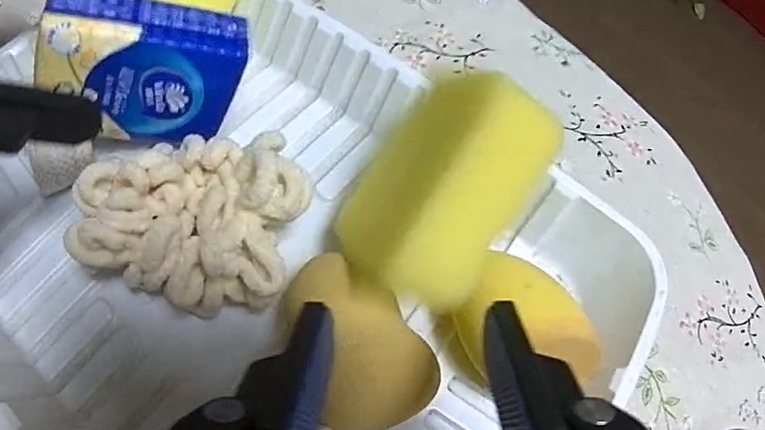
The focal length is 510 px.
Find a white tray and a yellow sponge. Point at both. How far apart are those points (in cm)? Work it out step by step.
White tray: pixel (55, 347), depth ≈ 14.1 cm
Yellow sponge: pixel (467, 155), depth ≈ 13.8 cm
Gap in the image plane ≈ 15.3 cm
Depth gap = 14.1 − 13.8 = 0.3 cm
Distance = √(gap in the image plane² + depth gap²) = √(15.3² + 0.3²) = 15.3 cm
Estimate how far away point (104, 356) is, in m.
0.145
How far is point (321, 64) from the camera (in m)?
0.214
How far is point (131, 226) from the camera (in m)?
0.137
